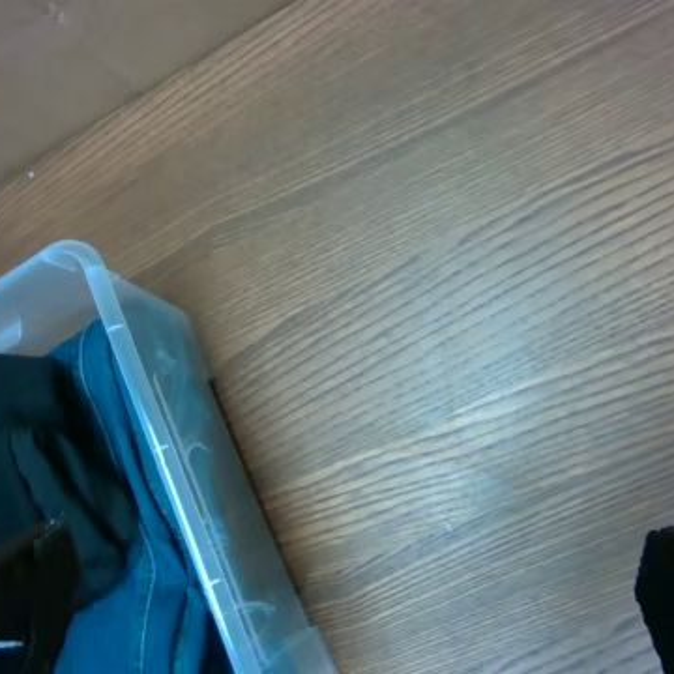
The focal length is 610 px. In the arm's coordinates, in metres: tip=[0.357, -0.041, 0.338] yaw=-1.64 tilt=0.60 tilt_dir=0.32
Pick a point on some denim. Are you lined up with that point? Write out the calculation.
Denim: pixel (145, 630)
Going straight down, the gripper lands at: (486, 443)
Gap right in the image ≈ -0.224 m
Gap up in the image ≈ -0.125 m
Image right, in the arm's axes = (cos(yaw), sin(yaw)) = (cos(-1.64), sin(-1.64)) = (-0.069, -0.998)
Image up, in the arm's axes = (-sin(yaw), cos(yaw)) = (0.998, -0.069)
Move = gap right × image right + gap up × image up = -0.224 × (-0.069, -0.998) + (-0.125) × (0.998, -0.069) = (-0.109, 0.232) m
Target = tip + move = (0.357, -0.041) + (-0.109, 0.232) = (0.248, 0.191) m
Length of the move = √((-0.109)² + 0.232²) = 0.256 m
Lined up (within 0.02 m)? 0.256 ≥ 0.02, so no
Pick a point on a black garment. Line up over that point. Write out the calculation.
Black garment: pixel (15, 470)
Going straight down, the gripper lands at: (486, 443)
Gap right in the image ≈ -0.298 m
Gap up in the image ≈ -0.019 m
Image right, in the arm's axes = (cos(yaw), sin(yaw)) = (cos(-1.64), sin(-1.64)) = (-0.069, -0.998)
Image up, in the arm's axes = (-sin(yaw), cos(yaw)) = (0.998, -0.069)
Move = gap right × image right + gap up × image up = -0.298 × (-0.069, -0.998) + (-0.019) × (0.998, -0.069) = (0.002, 0.299) m
Target = tip + move = (0.357, -0.041) + (0.002, 0.299) = (0.359, 0.258) m
Length of the move = √(0.002² + 0.299²) = 0.299 m
Lined up already (within 0.02 m)? 0.299 ≥ 0.02, so no
